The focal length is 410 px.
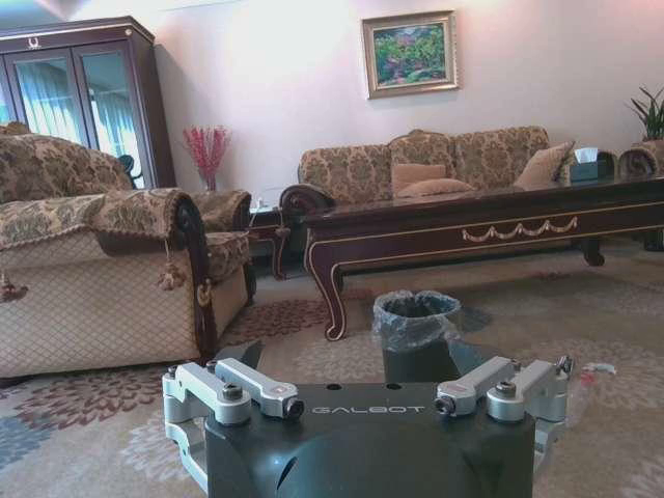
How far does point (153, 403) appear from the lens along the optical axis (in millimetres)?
1283

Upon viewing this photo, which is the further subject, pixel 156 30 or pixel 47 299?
pixel 156 30

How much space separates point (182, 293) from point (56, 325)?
1.516ft

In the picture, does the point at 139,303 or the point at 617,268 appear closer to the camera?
the point at 139,303

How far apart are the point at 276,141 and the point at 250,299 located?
1.790 meters

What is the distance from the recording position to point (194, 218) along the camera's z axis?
58.44 inches

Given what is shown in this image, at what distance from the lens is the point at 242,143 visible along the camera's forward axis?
360.3 centimetres

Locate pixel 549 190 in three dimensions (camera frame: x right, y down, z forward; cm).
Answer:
(82.0, -24.3, 154.7)

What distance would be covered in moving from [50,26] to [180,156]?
1275mm

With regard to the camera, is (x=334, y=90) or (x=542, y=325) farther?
(x=334, y=90)

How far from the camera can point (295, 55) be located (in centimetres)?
349.5

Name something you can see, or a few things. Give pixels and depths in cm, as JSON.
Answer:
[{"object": "bin", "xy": [418, 330], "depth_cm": 101.2}]

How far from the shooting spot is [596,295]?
5.969 feet

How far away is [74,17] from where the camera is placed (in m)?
3.438

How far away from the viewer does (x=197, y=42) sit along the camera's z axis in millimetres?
3475

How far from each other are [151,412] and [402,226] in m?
1.062

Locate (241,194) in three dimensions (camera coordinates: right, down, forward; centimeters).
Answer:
(-50.5, -32.7, 223.5)

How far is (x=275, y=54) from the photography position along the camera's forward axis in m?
3.494
